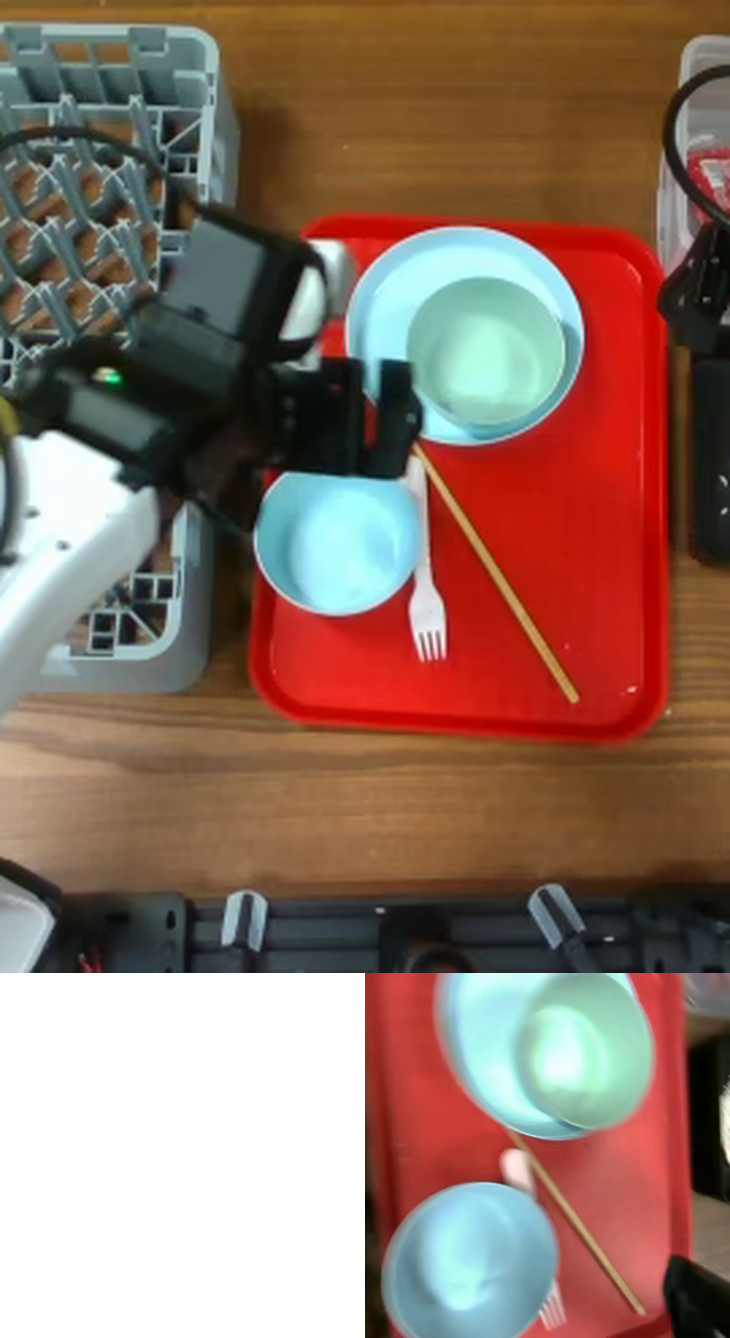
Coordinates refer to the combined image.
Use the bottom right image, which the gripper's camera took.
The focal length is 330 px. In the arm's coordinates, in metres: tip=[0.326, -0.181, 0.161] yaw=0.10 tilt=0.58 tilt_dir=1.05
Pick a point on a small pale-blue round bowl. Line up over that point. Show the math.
Small pale-blue round bowl: at (471, 1262)
Spot straight below the gripper: (434, 1205)
Offset right in the image ≈ 0.034 m
Offset up in the image ≈ -0.053 m
Image right, in the arm's axes = (cos(yaw), sin(yaw)) = (cos(0.10), sin(0.10)) = (0.995, 0.100)
Image up, in the arm's axes = (-sin(yaw), cos(yaw)) = (-0.100, 0.995)
Move = offset right × image right + offset up × image up = 0.034 × (0.995, 0.100) + (-0.053) × (-0.100, 0.995) = (0.039, -0.049) m
Target = tip + move = (0.326, -0.181) + (0.039, -0.049) = (0.365, -0.230) m
Length of the move = √(0.039² + (-0.049)²) = 0.063 m
Already lined up (within 0.02 m)? 0.063 ≥ 0.02, so no
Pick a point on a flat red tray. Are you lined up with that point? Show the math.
Flat red tray: at (403, 1125)
Spot straight below the gripper: (434, 1205)
Offset right in the image ≈ -0.020 m
Offset up in the image ≈ 0.056 m
Image right, in the arm's axes = (cos(yaw), sin(yaw)) = (cos(0.10), sin(0.10)) = (0.995, 0.100)
Image up, in the arm's axes = (-sin(yaw), cos(yaw)) = (-0.100, 0.995)
Move = offset right × image right + offset up × image up = -0.020 × (0.995, 0.100) + 0.056 × (-0.100, 0.995) = (-0.026, 0.054) m
Target = tip + move = (0.326, -0.181) + (-0.026, 0.054) = (0.300, -0.127) m
Length of the move = √((-0.026)² + 0.054²) = 0.060 m
Lined up (within 0.02 m)? 0.060 ≥ 0.02, so no
